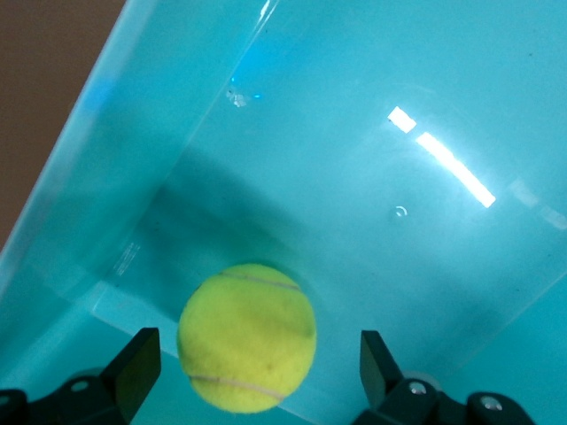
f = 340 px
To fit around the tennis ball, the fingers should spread 3 in.
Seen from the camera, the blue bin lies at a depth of 7 in.
